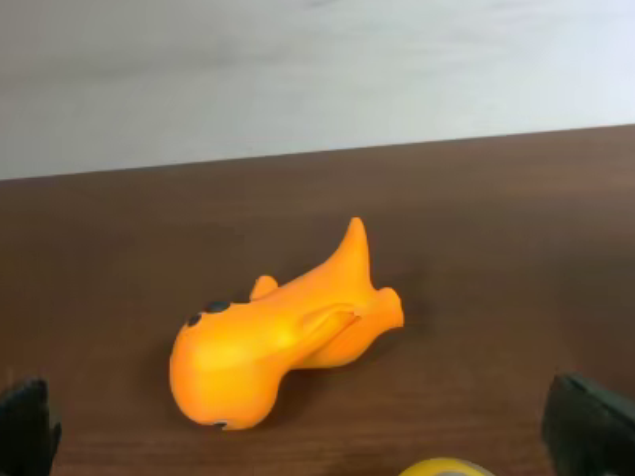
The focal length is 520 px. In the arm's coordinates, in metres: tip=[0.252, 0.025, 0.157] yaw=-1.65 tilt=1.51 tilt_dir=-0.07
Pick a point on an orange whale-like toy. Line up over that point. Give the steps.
Orange whale-like toy: pixel (308, 322)
Going straight down, the gripper lands: below the picture
Offset right in the picture: about -0.011 m
Offset up in the picture: about 0.152 m
Picture right, in the arm's axes = (cos(yaw), sin(yaw)) = (cos(-1.65), sin(-1.65)) = (-0.079, -0.997)
Picture up, in the arm's axes = (-sin(yaw), cos(yaw)) = (0.997, -0.079)
Move = offset right * picture right + offset up * picture up = -0.011 * (-0.079, -0.997) + 0.152 * (0.997, -0.079) = (0.152, -0.001) m
New position = tip + move = (0.252, 0.025) + (0.152, -0.001) = (0.404, 0.024) m
Distance to move = sqrt(0.152^2 + (-0.001)^2) = 0.152 m
Lined up already (within 0.02 m)? 0.152 >= 0.02, so no
